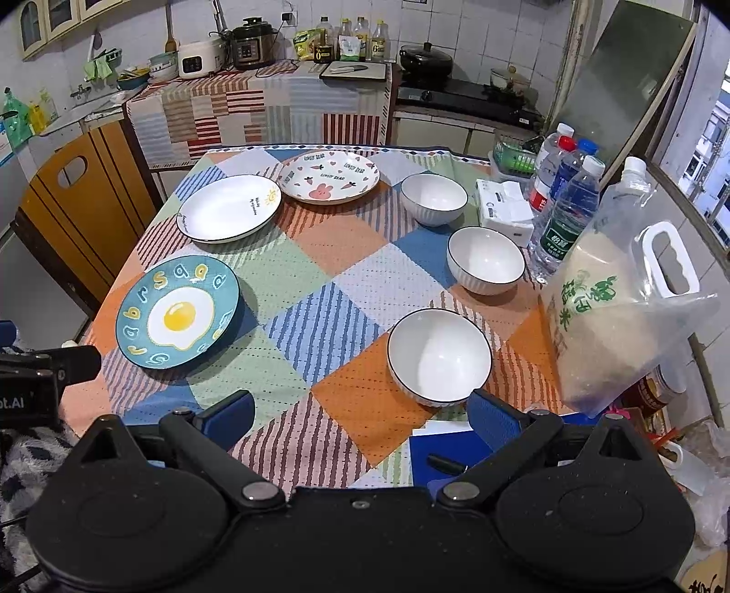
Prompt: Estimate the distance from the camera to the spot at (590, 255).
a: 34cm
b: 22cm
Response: a

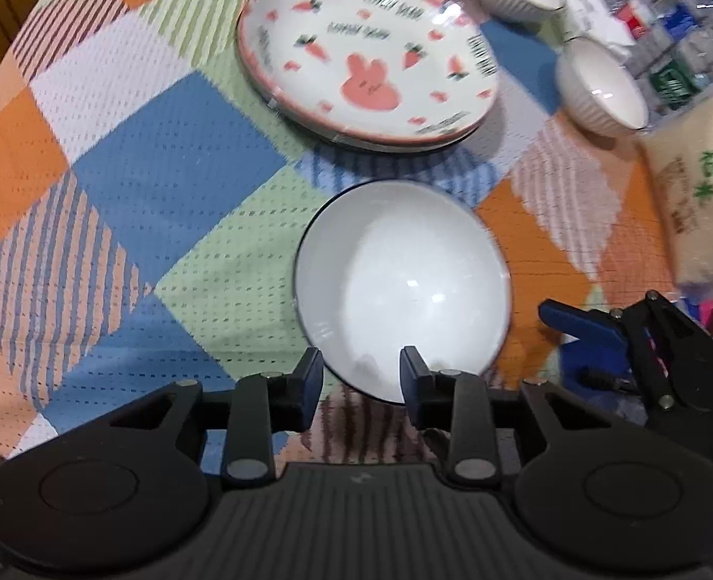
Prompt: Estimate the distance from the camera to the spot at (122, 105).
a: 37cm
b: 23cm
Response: b

